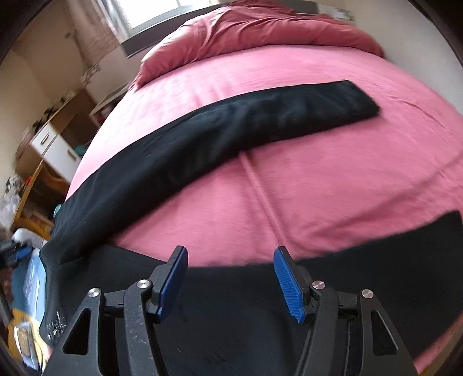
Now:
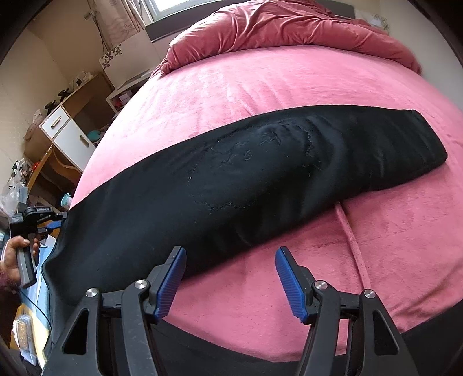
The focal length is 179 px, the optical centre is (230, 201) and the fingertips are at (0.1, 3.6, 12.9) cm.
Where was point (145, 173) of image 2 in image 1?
[120, 158]
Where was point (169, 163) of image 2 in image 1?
[136, 148]
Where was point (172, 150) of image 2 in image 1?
[138, 140]
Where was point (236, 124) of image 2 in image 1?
[183, 117]
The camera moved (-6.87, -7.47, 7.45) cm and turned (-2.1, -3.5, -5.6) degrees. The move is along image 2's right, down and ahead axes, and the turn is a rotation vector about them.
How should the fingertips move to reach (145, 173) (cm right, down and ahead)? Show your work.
Match in image 1: (120, 158)
Lens distortion: too large to triangulate
Estimated depth ≈ 22.9 cm
Right of the camera ≈ -11.9 cm
Down from the camera ≈ -3.9 cm
From the fingertips = (right, down, depth) - fingertips = (-11.9, -3.9, 22.9) - (0.1, 3.6, 12.9) = (-12.0, -7.5, 10.0) cm
Between the fingers? no
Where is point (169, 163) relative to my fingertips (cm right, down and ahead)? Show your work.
Match in image 1: (136, 148)
Lens distortion: too large to triangulate
Estimated depth ≈ 22.5 cm
Right of the camera ≈ -8.1 cm
Down from the camera ≈ -5.0 cm
From the fingertips = (right, down, depth) - fingertips = (-8.1, -5.0, 22.5) - (0.1, 3.6, 12.9) = (-8.2, -8.6, 9.6) cm
Between the fingers? no
